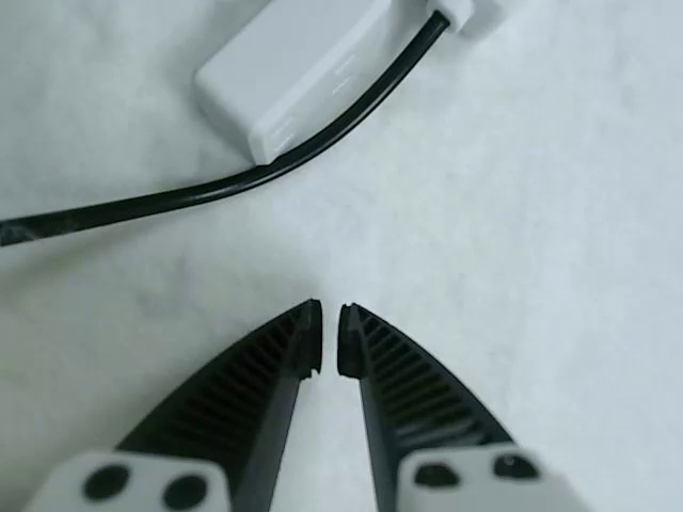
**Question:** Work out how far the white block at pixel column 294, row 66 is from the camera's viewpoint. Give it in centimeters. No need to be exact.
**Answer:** The z-distance from the camera to the white block at pixel column 294, row 66 is 15 centimeters.

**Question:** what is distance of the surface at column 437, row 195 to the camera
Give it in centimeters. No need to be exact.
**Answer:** The estimated depth of the surface at column 437, row 195 from the camera is 17 centimeters.

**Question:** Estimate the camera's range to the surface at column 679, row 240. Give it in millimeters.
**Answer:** From the viewpoint of this photo, the surface at column 679, row 240 is 183 millimeters away.

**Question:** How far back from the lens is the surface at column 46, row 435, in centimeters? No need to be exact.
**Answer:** In this image, the depth of the surface at column 46, row 435 is roughly 14 centimeters.

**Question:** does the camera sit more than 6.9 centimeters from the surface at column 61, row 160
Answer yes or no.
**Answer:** Yes.

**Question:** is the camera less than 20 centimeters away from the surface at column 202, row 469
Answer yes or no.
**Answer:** Yes.

